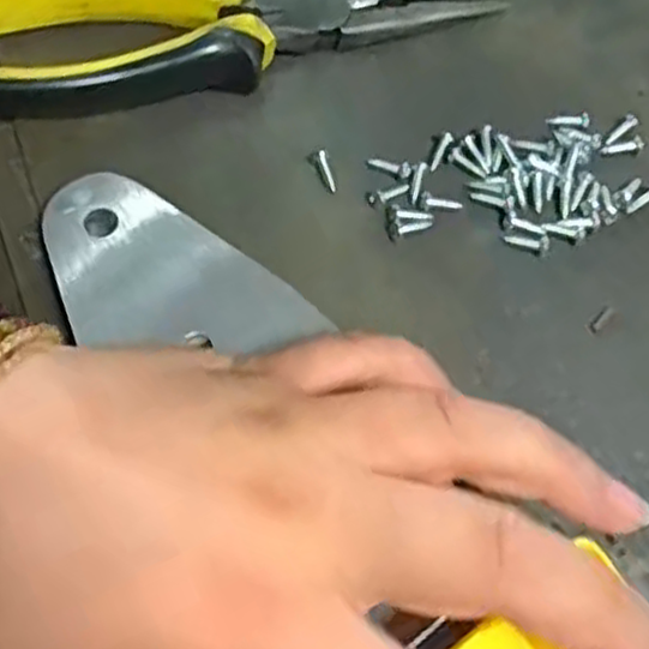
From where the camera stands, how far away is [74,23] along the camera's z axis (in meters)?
0.29

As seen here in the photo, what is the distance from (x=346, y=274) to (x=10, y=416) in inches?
4.92

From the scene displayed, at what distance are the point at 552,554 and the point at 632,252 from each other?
0.14 metres

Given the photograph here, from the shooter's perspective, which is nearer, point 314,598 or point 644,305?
point 314,598

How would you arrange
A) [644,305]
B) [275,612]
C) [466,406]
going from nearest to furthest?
[275,612], [466,406], [644,305]

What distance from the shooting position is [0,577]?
159 millimetres

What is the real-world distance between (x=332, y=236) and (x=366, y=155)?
0.03 m

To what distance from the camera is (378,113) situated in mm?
288

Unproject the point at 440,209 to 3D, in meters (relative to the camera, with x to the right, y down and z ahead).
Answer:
(0.037, -0.037, 0.279)

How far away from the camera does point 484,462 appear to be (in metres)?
0.19

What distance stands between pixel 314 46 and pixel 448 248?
8.6 cm

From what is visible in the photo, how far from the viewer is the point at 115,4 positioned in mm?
282

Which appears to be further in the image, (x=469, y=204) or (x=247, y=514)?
(x=469, y=204)

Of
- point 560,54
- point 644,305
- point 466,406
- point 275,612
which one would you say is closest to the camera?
point 275,612

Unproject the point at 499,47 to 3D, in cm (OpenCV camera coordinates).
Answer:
(6.2, -10.0, 31.0)

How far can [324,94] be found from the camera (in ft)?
0.95

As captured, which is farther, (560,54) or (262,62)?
(560,54)

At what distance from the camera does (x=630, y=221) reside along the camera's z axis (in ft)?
0.94

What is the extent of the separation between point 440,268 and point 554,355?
4.2 centimetres

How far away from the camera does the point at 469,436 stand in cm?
18.9

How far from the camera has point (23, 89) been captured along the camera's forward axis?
10.06 inches

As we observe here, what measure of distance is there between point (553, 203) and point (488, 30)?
7.5 cm

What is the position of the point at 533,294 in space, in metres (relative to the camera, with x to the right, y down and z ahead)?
(0.063, -0.010, 0.272)
